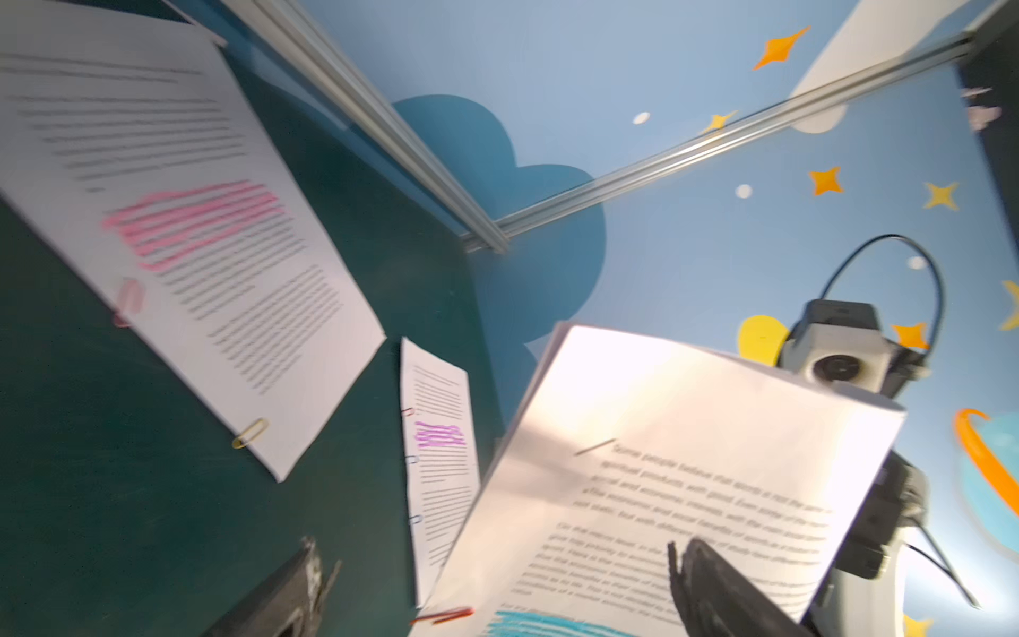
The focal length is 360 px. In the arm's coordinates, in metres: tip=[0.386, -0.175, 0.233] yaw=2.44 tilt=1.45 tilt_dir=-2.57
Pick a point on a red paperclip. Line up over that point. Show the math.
Red paperclip: at (465, 611)
Where the gripper would land: (44, 616)
Offset right in the picture ≈ 0.057 m
Offset up in the picture ≈ -0.001 m
Picture right, in the arm's axes = (cos(yaw), sin(yaw)) = (cos(2.44), sin(2.44)) = (-0.764, 0.645)
Picture up, in the arm's axes = (-sin(yaw), cos(yaw)) = (-0.645, -0.764)
Move = offset right * picture right + offset up * picture up = 0.057 * (-0.764, 0.645) + (-0.001) * (-0.645, -0.764) = (-0.043, 0.038) m
Goal = tip + move = (0.386, -0.175) + (-0.043, 0.038) = (0.343, -0.137) m
Length of the move = sqrt((-0.043)^2 + 0.038^2) = 0.057 m
Lined up already (within 0.02 m)? 0.057 >= 0.02, so no
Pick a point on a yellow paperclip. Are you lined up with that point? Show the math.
Yellow paperclip: at (242, 443)
Where the gripper would land: (44, 616)
Offset right in the picture ≈ 0.040 m
Offset up in the picture ≈ 0.102 m
Picture right, in the arm's axes = (cos(yaw), sin(yaw)) = (cos(2.44), sin(2.44)) = (-0.764, 0.645)
Picture up, in the arm's axes = (-sin(yaw), cos(yaw)) = (-0.645, -0.764)
Move = offset right * picture right + offset up * picture up = 0.040 * (-0.764, 0.645) + 0.102 * (-0.645, -0.764) = (-0.096, -0.052) m
Goal = tip + move = (0.386, -0.175) + (-0.096, -0.052) = (0.290, -0.227) m
Length of the move = sqrt((-0.096)^2 + (-0.052)^2) = 0.109 m
Lined up (within 0.02 m)? 0.109 >= 0.02, so no
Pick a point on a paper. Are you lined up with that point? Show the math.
Paper: at (146, 178)
Where the gripper would land: (44, 616)
Offset right in the picture ≈ -0.100 m, after correcting for the viewing angle (in raw pixels, the point is right of the landing spot)
Offset up in the picture ≈ 0.208 m
Picture right, in the arm's axes = (cos(yaw), sin(yaw)) = (cos(2.44), sin(2.44)) = (-0.764, 0.645)
Picture up, in the arm's axes = (-sin(yaw), cos(yaw)) = (-0.645, -0.764)
Move = offset right * picture right + offset up * picture up = -0.100 * (-0.764, 0.645) + 0.208 * (-0.645, -0.764) = (-0.058, -0.223) m
Goal = tip + move = (0.386, -0.175) + (-0.058, -0.223) = (0.328, -0.398) m
Length of the move = sqrt((-0.058)^2 + (-0.223)^2) = 0.230 m
Lined up (within 0.02 m)? 0.230 >= 0.02, so no
